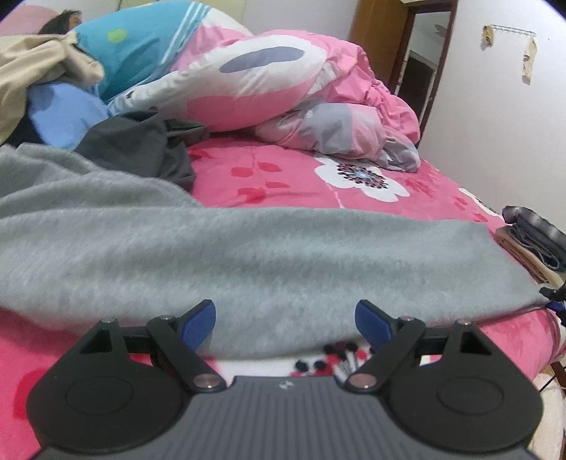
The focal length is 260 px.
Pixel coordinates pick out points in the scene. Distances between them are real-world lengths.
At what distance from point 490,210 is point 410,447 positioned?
96.8 centimetres

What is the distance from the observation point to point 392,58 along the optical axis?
199.2 cm

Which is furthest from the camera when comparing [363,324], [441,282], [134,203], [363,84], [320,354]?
[363,84]

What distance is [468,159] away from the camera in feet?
4.429

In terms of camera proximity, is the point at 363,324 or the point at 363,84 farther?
the point at 363,84

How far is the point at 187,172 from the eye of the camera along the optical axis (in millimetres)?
341

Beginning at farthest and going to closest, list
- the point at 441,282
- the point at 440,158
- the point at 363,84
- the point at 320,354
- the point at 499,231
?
the point at 440,158 → the point at 363,84 → the point at 499,231 → the point at 441,282 → the point at 320,354

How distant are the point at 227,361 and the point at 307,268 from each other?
0.098 metres

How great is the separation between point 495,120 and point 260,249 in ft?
5.805

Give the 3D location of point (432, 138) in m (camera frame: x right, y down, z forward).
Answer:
(1.107, -0.776, 1.646)

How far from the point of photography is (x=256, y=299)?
0.189m

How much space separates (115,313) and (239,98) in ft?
1.580

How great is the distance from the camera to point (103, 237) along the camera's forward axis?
15.4cm

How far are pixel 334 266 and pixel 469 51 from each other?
83.32 inches

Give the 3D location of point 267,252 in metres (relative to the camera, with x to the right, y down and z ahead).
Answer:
(-0.014, 0.008, 0.209)

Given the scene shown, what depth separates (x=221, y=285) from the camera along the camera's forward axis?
187mm

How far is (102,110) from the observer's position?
0.352 meters

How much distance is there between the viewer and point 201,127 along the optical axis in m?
0.420

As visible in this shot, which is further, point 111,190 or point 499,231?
point 499,231

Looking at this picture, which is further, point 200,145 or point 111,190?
point 200,145

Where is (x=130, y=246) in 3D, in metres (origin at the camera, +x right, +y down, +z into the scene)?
(-0.103, 0.003, 0.156)

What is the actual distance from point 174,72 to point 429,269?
542 mm

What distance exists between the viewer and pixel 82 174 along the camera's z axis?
22.3cm
